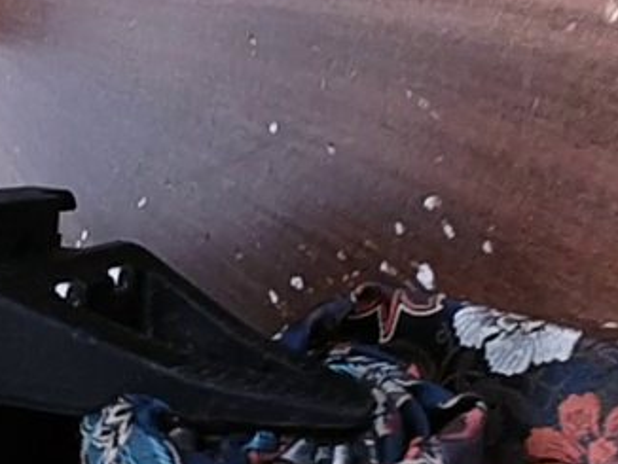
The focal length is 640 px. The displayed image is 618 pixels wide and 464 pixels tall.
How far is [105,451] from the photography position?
89mm

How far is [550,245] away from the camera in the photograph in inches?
4.53

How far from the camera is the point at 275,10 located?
0.557ft

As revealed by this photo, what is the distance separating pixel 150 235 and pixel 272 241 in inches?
2.51

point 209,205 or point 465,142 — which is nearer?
point 465,142

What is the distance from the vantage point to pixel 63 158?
10.74 inches

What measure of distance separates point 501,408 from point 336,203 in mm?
64

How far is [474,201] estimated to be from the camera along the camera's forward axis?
12.7 centimetres

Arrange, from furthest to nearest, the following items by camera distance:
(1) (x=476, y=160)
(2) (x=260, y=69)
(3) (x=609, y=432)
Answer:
1. (2) (x=260, y=69)
2. (1) (x=476, y=160)
3. (3) (x=609, y=432)

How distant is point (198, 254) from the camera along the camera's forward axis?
196 mm

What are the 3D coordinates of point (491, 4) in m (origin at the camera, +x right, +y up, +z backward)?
(0.038, 0.046, -0.123)

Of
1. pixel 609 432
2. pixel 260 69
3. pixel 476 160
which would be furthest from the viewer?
pixel 260 69

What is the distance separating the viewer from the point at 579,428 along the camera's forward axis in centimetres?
10.1

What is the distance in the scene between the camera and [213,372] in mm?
109

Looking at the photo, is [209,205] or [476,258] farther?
[209,205]

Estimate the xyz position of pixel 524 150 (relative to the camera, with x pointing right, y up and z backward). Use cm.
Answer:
(4.1, 1.6, -11.9)

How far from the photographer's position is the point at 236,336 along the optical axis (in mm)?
135

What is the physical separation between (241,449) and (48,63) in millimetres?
251

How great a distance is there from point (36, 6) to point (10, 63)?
0.046m

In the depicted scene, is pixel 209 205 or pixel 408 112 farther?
pixel 209 205

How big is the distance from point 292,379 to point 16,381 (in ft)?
0.165

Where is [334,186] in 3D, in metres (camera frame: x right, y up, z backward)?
(0.006, 0.011, -0.155)

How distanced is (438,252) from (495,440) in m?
0.040
